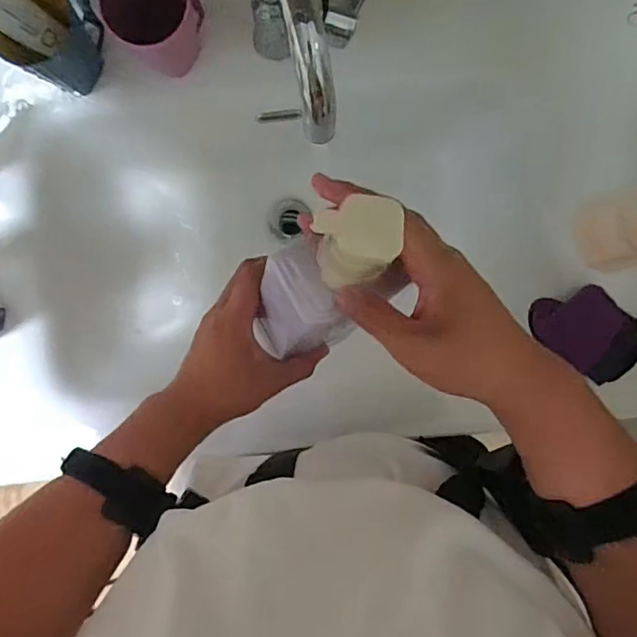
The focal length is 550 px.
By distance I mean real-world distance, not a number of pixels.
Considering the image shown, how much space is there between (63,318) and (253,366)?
303mm

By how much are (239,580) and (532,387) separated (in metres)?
0.182

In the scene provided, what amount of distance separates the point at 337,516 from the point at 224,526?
2.40 inches

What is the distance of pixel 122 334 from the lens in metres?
0.672

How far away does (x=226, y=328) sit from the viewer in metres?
0.410

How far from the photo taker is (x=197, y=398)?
41.5 cm

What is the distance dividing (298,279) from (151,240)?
42.1 cm

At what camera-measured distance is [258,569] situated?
267mm

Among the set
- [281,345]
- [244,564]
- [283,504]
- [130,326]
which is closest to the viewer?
[244,564]

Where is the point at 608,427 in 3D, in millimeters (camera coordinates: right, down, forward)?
(155, 58, 296)

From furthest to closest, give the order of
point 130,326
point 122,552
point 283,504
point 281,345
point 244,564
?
point 130,326 > point 281,345 > point 122,552 > point 283,504 > point 244,564

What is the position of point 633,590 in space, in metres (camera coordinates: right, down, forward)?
(0.176, 0.152, 0.308)

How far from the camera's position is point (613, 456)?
0.942 ft

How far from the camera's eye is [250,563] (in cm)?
27.2

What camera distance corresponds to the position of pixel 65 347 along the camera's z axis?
24.05 inches

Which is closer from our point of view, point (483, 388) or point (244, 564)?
point (244, 564)

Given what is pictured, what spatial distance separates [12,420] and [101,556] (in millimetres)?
299

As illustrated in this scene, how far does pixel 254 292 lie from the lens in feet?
1.347

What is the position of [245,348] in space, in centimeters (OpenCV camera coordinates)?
(-5.6, 2.3, 42.2)

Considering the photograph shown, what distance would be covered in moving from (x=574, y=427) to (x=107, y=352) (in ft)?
1.729

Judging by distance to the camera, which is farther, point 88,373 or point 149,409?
point 88,373

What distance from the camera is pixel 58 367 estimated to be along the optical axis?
0.601m
